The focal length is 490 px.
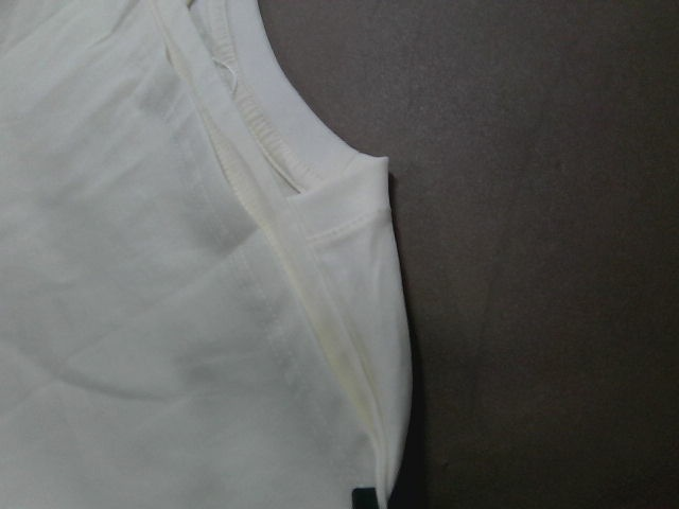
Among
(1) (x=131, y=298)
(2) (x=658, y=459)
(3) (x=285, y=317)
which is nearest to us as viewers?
(2) (x=658, y=459)

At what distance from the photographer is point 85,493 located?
19.0 cm

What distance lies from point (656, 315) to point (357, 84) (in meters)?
0.14

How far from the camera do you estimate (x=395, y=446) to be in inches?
6.25

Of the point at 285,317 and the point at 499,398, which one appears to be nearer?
the point at 499,398

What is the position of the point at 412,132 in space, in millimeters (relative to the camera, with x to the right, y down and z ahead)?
(28, -48, 193)

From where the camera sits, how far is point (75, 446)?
0.650ft

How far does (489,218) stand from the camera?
0.17 m

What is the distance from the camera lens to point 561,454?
14.6 centimetres

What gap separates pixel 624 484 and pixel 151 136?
0.751 feet

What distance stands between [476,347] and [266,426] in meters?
0.08

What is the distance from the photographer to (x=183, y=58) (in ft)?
0.78

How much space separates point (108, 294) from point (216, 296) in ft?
0.18

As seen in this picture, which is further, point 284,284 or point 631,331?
point 284,284

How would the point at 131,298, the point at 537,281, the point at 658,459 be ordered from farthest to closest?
the point at 131,298
the point at 537,281
the point at 658,459

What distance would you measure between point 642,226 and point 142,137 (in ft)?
0.69

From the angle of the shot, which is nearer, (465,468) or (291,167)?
(465,468)

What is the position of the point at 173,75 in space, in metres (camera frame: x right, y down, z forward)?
(-0.081, -0.086, 0.238)

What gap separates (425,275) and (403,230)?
0.02 m

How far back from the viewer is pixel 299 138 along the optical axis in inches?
8.22

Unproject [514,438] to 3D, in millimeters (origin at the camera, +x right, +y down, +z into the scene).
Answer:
(53, 57, 151)

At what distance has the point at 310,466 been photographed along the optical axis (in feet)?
0.55

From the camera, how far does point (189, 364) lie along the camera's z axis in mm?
193
